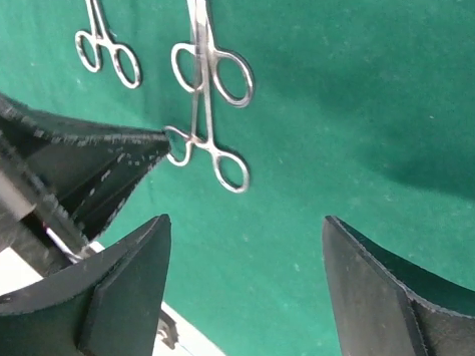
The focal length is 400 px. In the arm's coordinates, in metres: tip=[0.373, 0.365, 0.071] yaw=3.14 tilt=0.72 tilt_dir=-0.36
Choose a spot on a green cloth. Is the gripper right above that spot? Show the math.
Green cloth: at (403, 48)
Spot straight below the gripper: (321, 160)
Offset right in the image: about 0.027 m
Offset up in the image: about 0.058 m
Image right, in the arm's axes = (cos(yaw), sin(yaw)) = (cos(3.14), sin(3.14)) = (-1.000, 0.002)
Image up, in the arm's axes = (-sin(yaw), cos(yaw)) = (-0.002, -1.000)
Move = offset right * image right + offset up * image up = 0.027 * (-1.000, 0.002) + 0.058 * (-0.002, -1.000) = (-0.027, -0.058) m
New position = tip + move = (0.373, 0.365) + (-0.027, -0.058) = (0.346, 0.307) m
Length of the move = sqrt((-0.027)^2 + (-0.058)^2) = 0.064 m
Lined up (within 0.02 m)? 0.064 >= 0.02, so no
